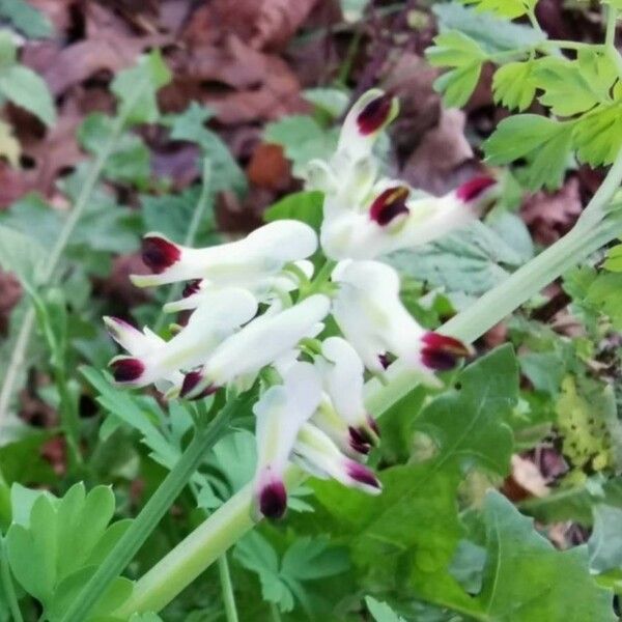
How long is it, the white flower located at column 228, row 257? Reply in plain English. Answer: The longest visible dimension of the white flower located at column 228, row 257 is 1.1 centimeters.
If you measured from the camera, would the green leaf located at column 430, row 485 or the white flower located at column 228, row 257 be closer? Reply in plain English. Answer: Depth-wise, of the green leaf located at column 430, row 485 and the white flower located at column 228, row 257, the nearer is the white flower.
Tell me the distance from the viewpoint to the small green leaflet located at column 66, row 548. Reply in plain English. Answer: The small green leaflet located at column 66, row 548 lies at roughly 11.4 centimeters from the camera.
